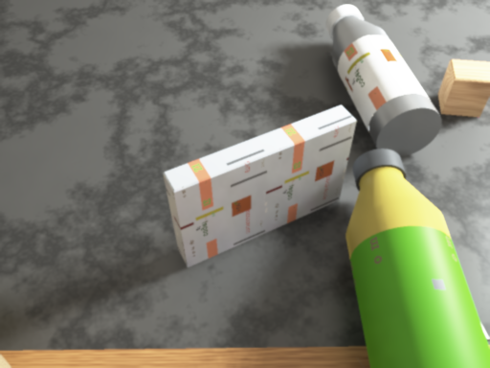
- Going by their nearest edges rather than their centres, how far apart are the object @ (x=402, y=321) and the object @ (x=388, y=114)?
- 2.8 centimeters
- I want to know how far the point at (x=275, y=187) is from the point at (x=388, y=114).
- 10.0 centimeters
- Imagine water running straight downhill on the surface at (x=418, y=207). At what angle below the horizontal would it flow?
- 14 degrees
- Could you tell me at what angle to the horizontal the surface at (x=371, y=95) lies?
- 55 degrees
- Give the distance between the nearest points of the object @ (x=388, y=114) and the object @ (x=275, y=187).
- 4.0 centimeters
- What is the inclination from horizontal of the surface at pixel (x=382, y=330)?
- 58 degrees
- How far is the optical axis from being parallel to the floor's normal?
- 40 degrees
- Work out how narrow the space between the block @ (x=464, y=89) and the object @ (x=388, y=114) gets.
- 2.4 centimeters
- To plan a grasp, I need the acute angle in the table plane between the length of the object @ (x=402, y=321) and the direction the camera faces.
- 1 degree
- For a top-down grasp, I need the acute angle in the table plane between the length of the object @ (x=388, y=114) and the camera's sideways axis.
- 79 degrees
